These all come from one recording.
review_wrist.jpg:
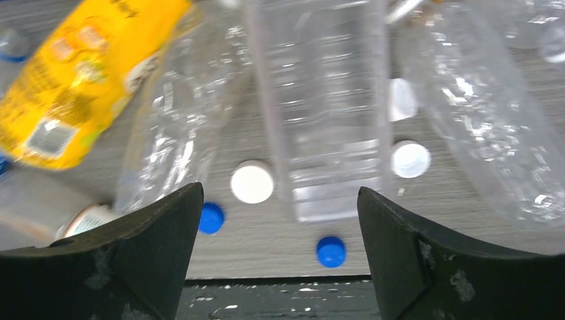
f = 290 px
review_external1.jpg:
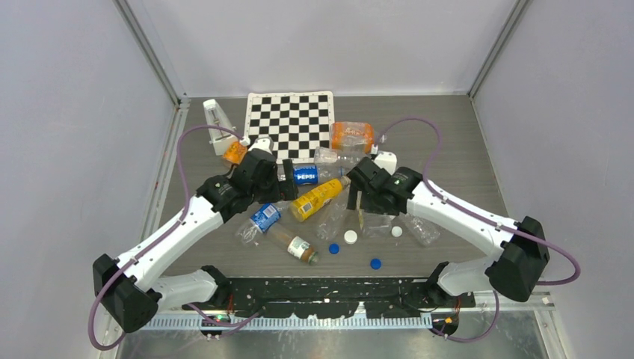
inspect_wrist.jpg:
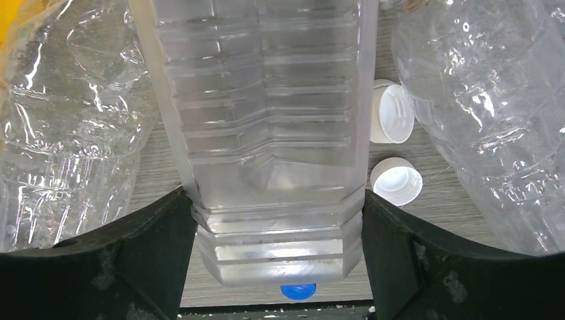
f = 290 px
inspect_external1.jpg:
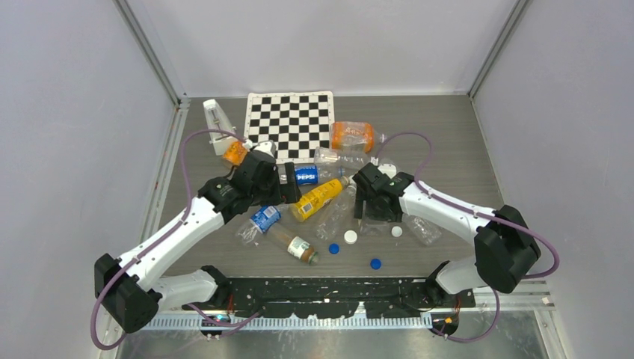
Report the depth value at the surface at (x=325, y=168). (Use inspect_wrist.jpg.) 11.7 centimeters
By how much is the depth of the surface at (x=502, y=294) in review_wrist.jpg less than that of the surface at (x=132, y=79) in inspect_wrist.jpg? 11.8 centimeters
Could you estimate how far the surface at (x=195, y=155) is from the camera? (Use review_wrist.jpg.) 23.4 centimeters
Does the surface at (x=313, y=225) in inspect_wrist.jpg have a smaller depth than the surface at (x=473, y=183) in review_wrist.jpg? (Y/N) Y
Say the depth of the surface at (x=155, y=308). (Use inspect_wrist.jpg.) 9.8 centimeters
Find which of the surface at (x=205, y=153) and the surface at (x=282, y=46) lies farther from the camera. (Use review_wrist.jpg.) the surface at (x=205, y=153)
